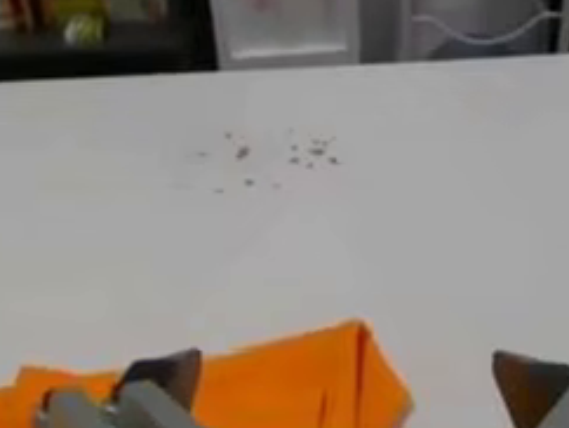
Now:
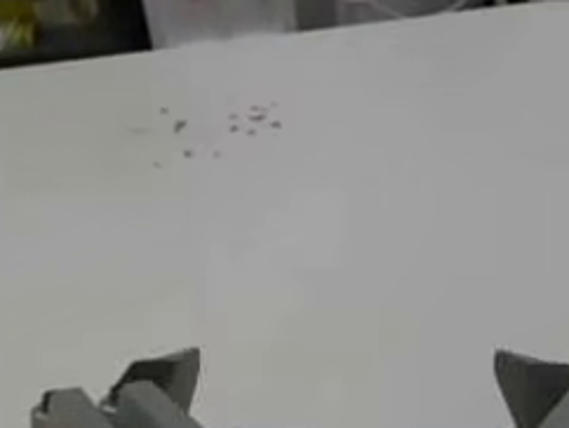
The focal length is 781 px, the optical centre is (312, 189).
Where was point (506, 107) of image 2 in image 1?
[558, 162]
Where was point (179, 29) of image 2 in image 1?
[244, 37]
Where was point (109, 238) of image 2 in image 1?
[167, 262]
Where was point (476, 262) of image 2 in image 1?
[514, 321]
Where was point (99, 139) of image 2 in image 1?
[164, 160]
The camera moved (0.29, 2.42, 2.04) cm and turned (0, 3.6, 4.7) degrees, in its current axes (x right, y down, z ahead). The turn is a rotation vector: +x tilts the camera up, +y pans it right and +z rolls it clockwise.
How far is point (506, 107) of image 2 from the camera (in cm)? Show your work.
In image 1: (558, 162)
Lens distortion: small
Without the rotation = (558, 162) rotated by (0, -3.6, -4.7) degrees = (502, 145)
Shift in y = 145 - 107 = 38 px
Pixels from centre = 145 - 189 = -44 px
Depth = (focal length * move down - pixels from centre * move ahead) / shift = (781 * 2.42 - (-44) * 2.04) / 38 = (1890.02 - (-89.76)) / 38 = 1979.78 / 38 = 52.1 cm
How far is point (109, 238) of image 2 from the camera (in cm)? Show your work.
In image 1: (167, 262)
Lens distortion: small
Without the rotation = (167, 262) rotated by (0, -3.6, -4.7) degrees = (122, 277)
Shift in y = 277 - 238 = 39 px
Pixels from centre = 277 - 189 = 88 px
Depth = (focal length * move down - pixels from centre * move ahead) / shift = (781 * 2.42 - 88 * 2.04) / 39 = (1890.02 - 179.52) / 39 = 1710.5 / 39 = 43.9 cm
